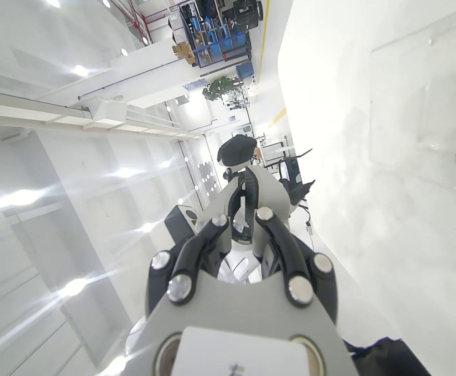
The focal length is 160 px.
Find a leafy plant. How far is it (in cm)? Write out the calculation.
Position in the image: (222, 85)
Edges: (205, 97), (231, 80)
Span in pixels = √((231 − 205)² + (97 − 80)²) = 31 px
True span ≈ 108.5 cm
Depth = focal length × true span ÷ span in pixels = 160 × 108.5 ÷ 31 = 560.0 cm
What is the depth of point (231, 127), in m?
6.404
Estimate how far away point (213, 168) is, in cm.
668.5
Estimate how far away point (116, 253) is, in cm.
391.2
